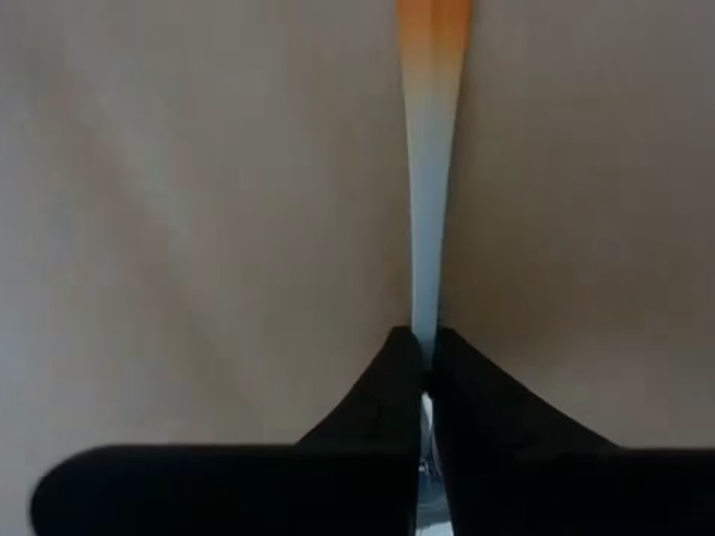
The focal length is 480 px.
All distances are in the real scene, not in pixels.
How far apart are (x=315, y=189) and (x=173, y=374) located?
62mm

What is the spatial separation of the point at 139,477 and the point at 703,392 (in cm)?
11.7

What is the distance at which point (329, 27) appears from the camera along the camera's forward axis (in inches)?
3.88

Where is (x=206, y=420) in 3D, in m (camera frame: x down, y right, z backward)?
(0.040, -0.040, -0.129)

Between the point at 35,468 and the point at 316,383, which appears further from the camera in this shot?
the point at 35,468

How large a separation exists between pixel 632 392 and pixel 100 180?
0.133 metres

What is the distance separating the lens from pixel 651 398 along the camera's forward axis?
0.348ft

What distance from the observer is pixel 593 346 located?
10.5 centimetres

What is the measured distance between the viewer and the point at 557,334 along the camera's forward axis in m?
0.106

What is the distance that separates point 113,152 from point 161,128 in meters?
0.014

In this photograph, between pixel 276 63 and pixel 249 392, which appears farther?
pixel 249 392

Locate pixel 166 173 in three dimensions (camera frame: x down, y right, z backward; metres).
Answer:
(-0.022, -0.044, -0.113)

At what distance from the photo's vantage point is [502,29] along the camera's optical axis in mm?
93

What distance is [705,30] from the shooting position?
87mm

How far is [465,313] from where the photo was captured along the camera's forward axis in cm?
10.9

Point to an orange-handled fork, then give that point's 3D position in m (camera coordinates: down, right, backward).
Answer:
(431, 30), at (-0.046, 0.014, -0.092)

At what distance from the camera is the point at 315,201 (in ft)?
0.356

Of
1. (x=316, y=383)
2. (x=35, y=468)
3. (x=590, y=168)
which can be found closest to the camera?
(x=590, y=168)
